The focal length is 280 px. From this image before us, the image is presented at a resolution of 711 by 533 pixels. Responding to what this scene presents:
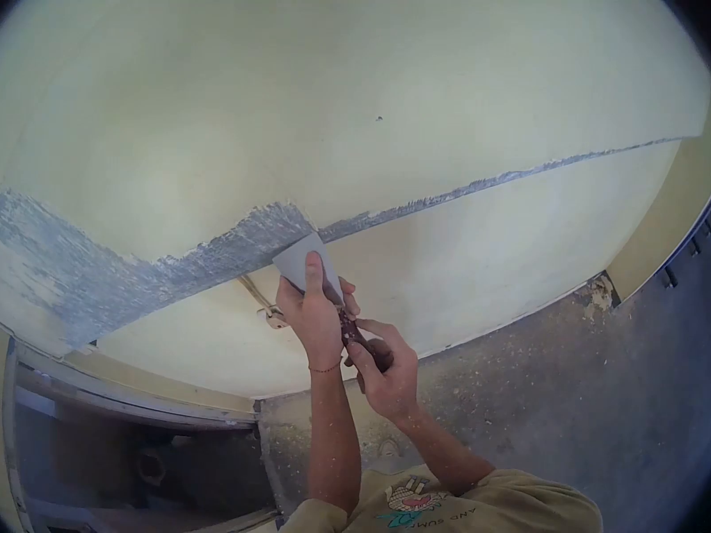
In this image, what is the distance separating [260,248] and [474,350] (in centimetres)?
137.4

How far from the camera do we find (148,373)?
0.743 m

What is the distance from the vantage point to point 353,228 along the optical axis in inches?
12.53

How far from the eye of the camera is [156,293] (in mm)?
323

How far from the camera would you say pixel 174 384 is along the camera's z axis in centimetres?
86.5

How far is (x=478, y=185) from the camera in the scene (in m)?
0.301

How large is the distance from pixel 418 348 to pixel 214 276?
103.1 cm

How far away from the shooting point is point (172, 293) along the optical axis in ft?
1.094

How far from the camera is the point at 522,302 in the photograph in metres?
1.094

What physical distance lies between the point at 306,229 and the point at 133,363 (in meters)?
0.870

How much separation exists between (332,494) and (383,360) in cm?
21.3

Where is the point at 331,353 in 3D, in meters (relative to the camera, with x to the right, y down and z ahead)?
(-0.025, 0.093, 0.280)

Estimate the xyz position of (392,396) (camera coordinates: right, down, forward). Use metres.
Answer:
(0.042, 0.143, 0.278)

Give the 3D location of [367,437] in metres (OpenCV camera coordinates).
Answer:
(0.075, 0.923, 1.269)

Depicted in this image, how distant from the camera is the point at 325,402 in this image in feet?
0.928

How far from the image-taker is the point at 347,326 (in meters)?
0.312

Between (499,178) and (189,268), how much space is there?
40.7cm
